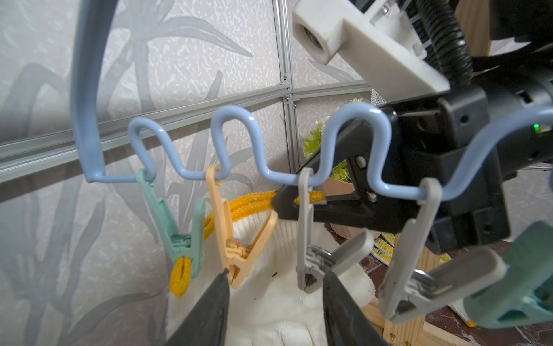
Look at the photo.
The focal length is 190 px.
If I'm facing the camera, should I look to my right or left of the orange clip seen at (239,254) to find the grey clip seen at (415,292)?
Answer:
left
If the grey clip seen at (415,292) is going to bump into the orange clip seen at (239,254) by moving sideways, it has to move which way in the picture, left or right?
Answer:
left
